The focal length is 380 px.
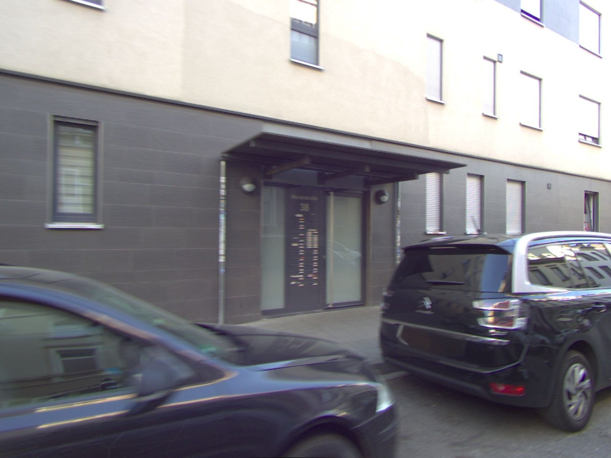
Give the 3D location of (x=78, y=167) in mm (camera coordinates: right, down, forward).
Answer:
(-3160, -823, 5125)

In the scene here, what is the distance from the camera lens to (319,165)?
656 centimetres

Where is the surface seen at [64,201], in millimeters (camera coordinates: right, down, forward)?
(-3236, -355, 4937)

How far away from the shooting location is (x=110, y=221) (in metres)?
5.04

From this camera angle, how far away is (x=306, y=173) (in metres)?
6.73

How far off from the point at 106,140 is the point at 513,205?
993 cm

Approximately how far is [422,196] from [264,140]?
466cm

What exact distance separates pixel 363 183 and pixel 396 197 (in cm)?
89

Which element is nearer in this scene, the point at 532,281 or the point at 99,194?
the point at 532,281

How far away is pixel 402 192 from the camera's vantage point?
8.00 meters

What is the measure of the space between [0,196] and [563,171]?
44.5 feet

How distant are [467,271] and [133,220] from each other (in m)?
4.28

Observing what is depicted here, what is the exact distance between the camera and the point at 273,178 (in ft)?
21.0

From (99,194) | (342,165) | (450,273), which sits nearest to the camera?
(450,273)

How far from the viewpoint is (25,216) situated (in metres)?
4.52

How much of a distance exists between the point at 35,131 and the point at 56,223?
112 centimetres

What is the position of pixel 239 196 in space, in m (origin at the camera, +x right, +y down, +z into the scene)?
(-1.07, -0.50, 6.00)

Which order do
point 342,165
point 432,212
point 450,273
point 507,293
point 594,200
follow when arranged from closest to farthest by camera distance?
point 507,293
point 450,273
point 342,165
point 432,212
point 594,200

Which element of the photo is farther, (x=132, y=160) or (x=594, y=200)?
(x=594, y=200)

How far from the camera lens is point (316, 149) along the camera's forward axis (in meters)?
5.35

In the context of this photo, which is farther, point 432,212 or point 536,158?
point 536,158

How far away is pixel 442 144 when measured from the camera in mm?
8740

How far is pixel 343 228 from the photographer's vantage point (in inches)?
289
